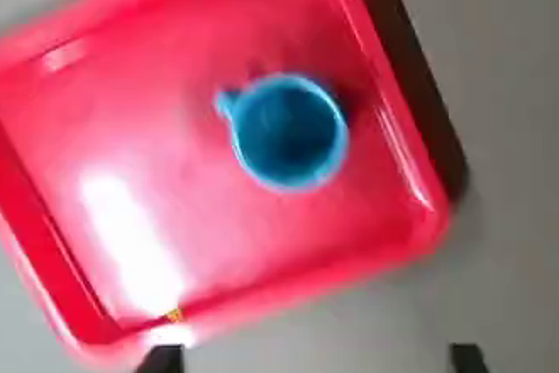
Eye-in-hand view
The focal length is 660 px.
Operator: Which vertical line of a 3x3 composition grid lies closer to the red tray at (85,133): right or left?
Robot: left
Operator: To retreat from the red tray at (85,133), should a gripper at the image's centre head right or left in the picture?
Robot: right
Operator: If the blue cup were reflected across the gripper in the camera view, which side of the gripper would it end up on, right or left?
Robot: right
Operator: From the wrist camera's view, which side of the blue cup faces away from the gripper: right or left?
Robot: left
